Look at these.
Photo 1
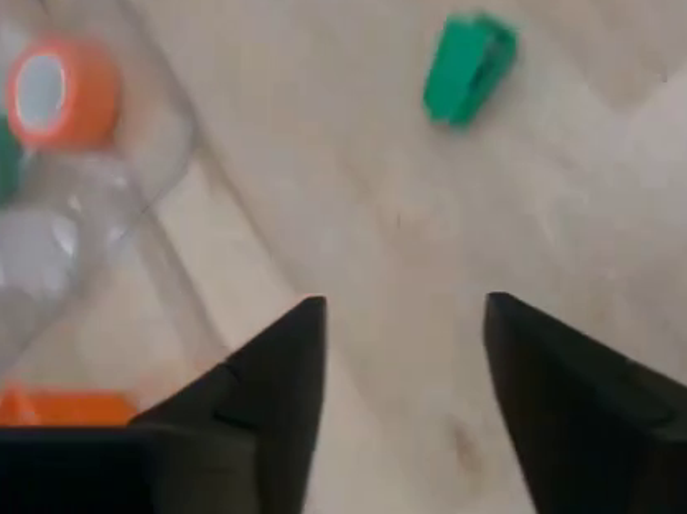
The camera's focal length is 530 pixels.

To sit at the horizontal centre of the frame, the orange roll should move right.
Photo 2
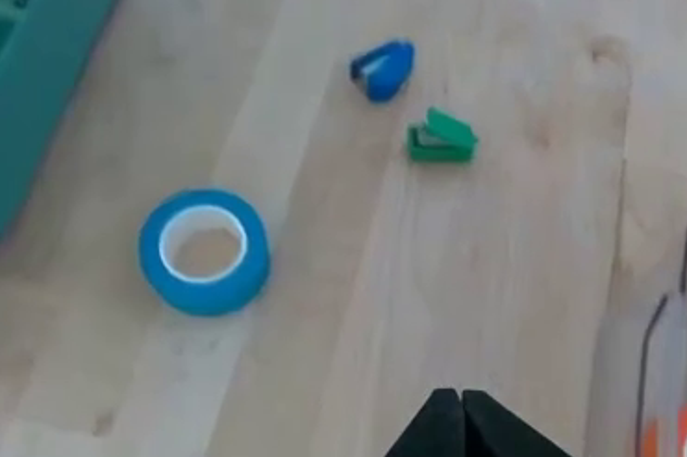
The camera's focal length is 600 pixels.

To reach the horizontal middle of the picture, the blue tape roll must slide right.
